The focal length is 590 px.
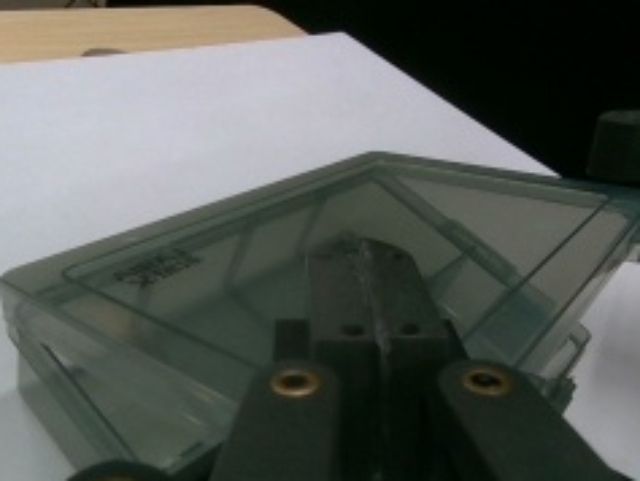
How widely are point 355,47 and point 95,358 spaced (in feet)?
1.520

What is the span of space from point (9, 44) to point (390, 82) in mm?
305

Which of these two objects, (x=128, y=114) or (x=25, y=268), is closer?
(x=25, y=268)

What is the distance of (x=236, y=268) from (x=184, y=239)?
2.2 centimetres

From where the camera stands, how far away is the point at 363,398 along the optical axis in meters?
0.080

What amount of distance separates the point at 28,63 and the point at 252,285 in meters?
0.228

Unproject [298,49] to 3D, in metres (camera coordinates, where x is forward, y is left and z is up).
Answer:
(0.504, 0.019, 0.163)

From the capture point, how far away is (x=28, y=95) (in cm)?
30.9

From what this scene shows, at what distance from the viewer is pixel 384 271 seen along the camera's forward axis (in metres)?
0.099

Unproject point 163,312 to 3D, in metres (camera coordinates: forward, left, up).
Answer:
(0.173, 0.047, -0.021)

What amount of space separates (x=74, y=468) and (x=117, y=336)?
5.4 centimetres

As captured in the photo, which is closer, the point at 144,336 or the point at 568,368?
the point at 144,336

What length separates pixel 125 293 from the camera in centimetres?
17.5

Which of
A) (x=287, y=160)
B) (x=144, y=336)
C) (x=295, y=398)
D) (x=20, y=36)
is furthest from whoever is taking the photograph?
(x=20, y=36)

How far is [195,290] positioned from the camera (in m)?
0.187

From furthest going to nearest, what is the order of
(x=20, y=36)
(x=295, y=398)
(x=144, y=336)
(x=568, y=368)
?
(x=20, y=36) → (x=568, y=368) → (x=144, y=336) → (x=295, y=398)

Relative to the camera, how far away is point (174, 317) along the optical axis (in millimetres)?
172

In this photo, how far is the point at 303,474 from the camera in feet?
0.185

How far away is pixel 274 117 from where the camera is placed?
0.396m

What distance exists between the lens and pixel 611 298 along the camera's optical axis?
0.381 meters

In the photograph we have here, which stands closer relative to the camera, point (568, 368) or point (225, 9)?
point (568, 368)

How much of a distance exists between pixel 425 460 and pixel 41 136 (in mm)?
273

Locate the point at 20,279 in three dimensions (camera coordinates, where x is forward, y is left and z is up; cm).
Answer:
(16.8, 8.8, -1.1)
